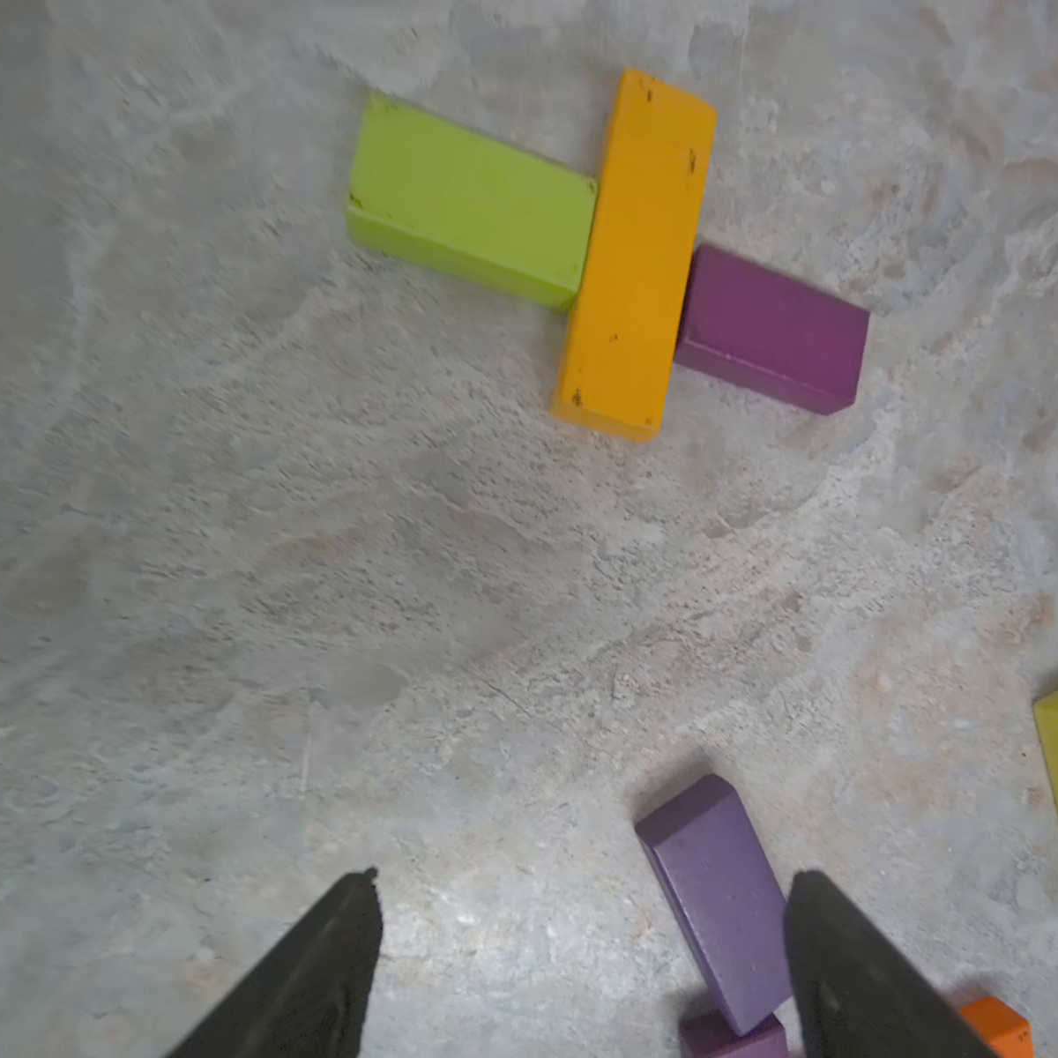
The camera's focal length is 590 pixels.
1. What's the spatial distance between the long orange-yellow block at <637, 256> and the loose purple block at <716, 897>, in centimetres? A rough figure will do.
16 centimetres.
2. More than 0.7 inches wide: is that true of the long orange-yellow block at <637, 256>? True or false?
True.
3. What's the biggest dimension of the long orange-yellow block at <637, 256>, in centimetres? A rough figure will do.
9 centimetres.
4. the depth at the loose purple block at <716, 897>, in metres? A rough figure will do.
0.16 metres.
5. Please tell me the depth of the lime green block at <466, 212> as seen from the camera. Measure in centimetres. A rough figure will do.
15 centimetres.
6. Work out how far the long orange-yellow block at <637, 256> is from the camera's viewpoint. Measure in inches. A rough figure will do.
6 inches.
